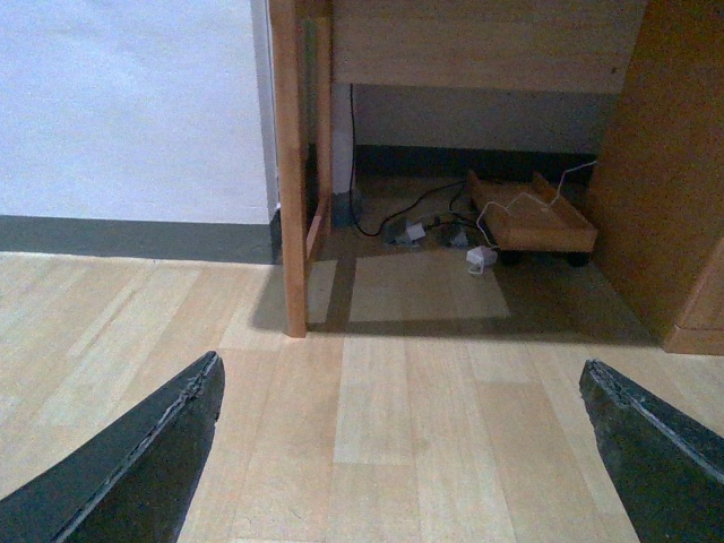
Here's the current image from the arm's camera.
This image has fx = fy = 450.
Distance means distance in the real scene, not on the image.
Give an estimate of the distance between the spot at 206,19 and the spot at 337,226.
about 0.621 m
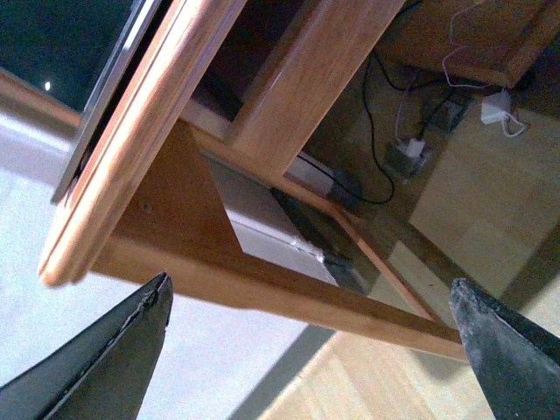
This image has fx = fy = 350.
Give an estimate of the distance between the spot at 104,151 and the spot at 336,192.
about 0.819 m
